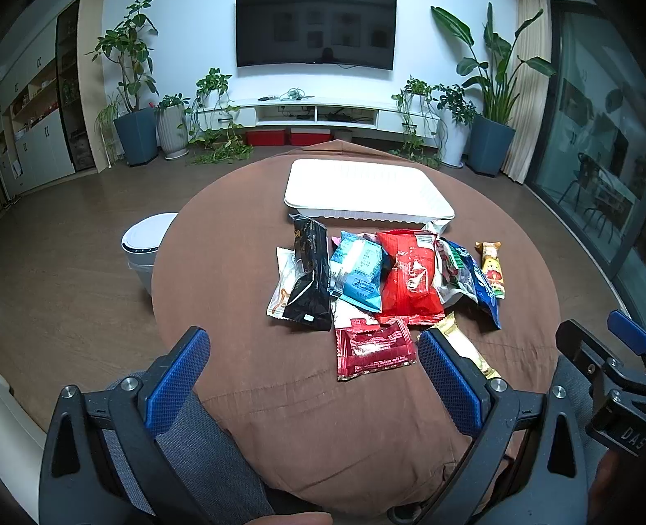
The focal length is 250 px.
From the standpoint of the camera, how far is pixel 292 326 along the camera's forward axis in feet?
0.898

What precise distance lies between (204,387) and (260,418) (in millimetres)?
64

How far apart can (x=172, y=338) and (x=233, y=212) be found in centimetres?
26.8

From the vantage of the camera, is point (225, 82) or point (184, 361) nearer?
point (184, 361)

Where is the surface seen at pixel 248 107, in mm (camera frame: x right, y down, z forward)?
(-665, -1405, 1916)

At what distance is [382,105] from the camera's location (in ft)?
6.510

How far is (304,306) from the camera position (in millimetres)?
253

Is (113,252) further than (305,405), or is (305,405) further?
(113,252)

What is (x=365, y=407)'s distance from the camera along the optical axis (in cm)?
20.9

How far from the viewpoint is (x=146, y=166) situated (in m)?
2.071

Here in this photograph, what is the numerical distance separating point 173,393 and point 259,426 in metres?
0.160

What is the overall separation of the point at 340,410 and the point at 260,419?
74 mm

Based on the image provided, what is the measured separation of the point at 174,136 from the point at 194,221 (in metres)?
2.225

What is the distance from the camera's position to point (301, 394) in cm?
21.7

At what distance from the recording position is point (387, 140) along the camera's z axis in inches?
89.41

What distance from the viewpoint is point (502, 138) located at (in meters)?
1.766

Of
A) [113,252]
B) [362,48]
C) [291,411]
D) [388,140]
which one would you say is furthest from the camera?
[388,140]

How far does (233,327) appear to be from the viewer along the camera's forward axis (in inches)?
10.52

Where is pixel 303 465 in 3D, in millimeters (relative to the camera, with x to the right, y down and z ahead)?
(-15, 174, 166)

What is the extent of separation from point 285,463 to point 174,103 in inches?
106.11

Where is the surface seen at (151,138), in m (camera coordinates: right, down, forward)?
(-1.755, -1.260, 1.928)

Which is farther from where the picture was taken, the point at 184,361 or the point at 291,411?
the point at 291,411

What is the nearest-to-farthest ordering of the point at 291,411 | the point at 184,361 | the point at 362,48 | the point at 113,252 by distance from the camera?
the point at 184,361
the point at 291,411
the point at 113,252
the point at 362,48
